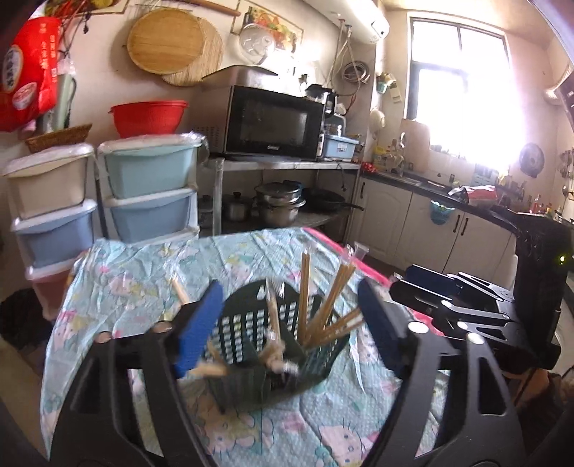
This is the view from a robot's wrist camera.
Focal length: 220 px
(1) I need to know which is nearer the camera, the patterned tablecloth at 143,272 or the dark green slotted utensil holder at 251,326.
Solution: dark green slotted utensil holder
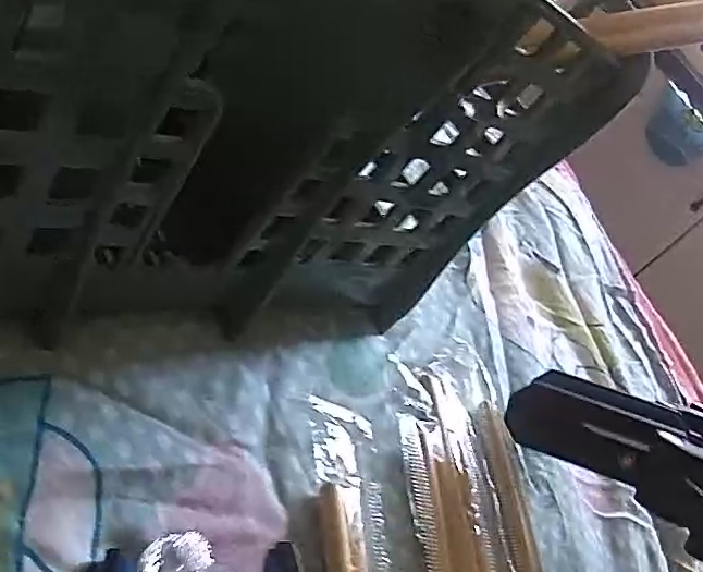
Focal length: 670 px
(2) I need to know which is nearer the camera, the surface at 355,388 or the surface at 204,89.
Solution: surface at 204,89
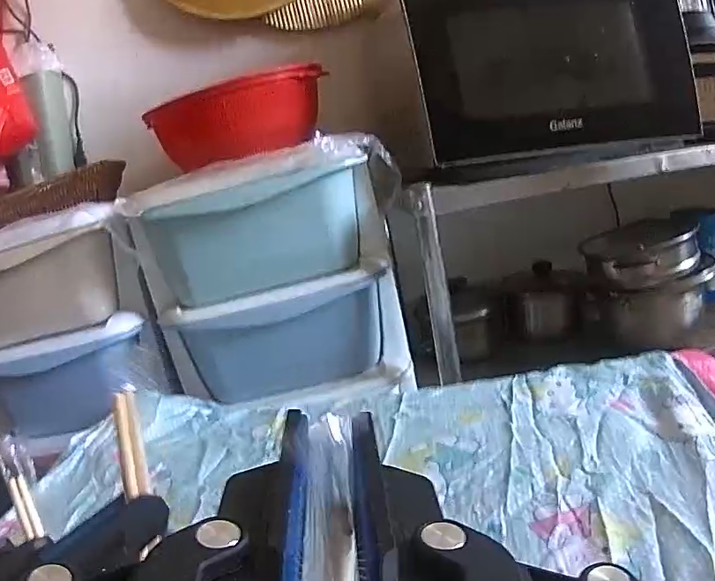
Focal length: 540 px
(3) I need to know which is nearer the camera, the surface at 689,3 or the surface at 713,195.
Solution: surface at 689,3
